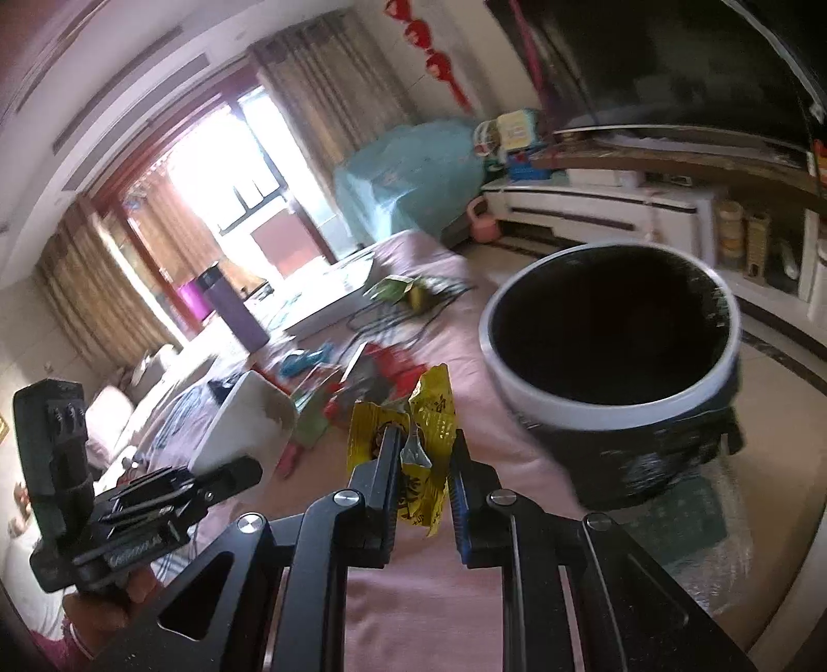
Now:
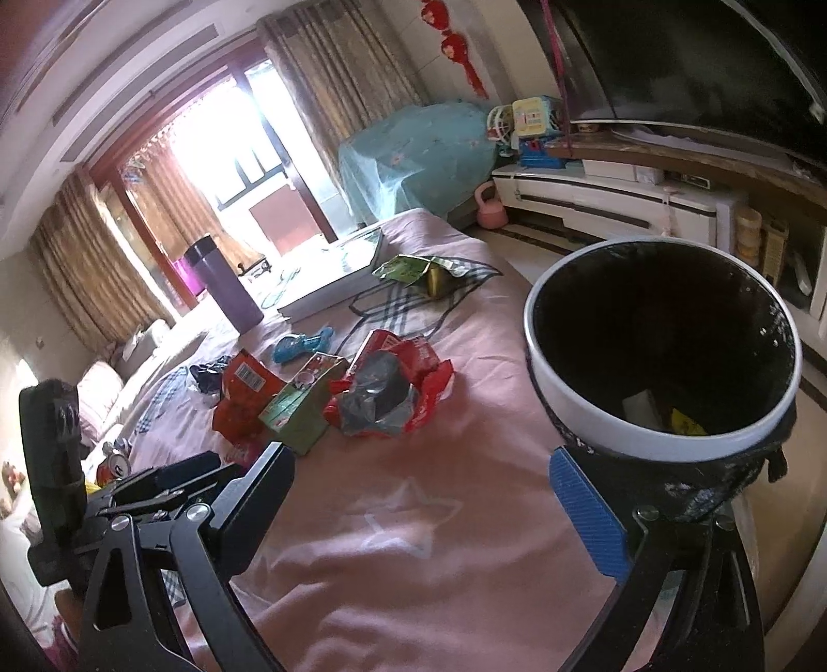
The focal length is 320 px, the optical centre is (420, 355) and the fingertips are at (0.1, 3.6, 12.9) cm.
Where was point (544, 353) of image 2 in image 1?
[499, 351]
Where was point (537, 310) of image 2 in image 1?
[497, 316]
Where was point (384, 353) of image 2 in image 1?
[367, 359]
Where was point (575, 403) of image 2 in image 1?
[516, 388]
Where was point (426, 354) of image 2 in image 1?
[402, 359]
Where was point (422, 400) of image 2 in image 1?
[399, 396]
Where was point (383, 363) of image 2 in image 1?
[366, 366]
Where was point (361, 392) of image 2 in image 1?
[352, 393]
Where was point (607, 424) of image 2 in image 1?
[544, 402]
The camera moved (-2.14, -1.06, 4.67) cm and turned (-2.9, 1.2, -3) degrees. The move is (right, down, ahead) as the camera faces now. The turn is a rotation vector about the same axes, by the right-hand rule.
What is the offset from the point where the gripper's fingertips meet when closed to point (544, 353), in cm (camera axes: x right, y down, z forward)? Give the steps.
In image 1: (499, 351)
Lens distortion: too large to triangulate
Depth ~ 17.7 cm
Right of the camera ~ 7.3 cm
Down from the camera ~ -0.1 cm
From the fingertips = (right, down, depth) - fingertips = (7.3, -0.1, 17.7) - (0.1, 3.6, 12.9) = (7.2, -3.7, 4.8) cm
Would closing now pinch that exact spot? no
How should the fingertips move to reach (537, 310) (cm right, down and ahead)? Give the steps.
In image 1: (497, 316)
Lens distortion: too large to triangulate
Depth ~ 20.8 cm
Right of the camera ~ 8.1 cm
Down from the camera ~ -3.1 cm
From the fingertips = (right, down, depth) - fingertips = (8.1, -3.1, 20.8) - (0.1, 3.6, 12.9) = (8.0, -6.7, 7.9) cm
Would closing now pinch that exact spot? no
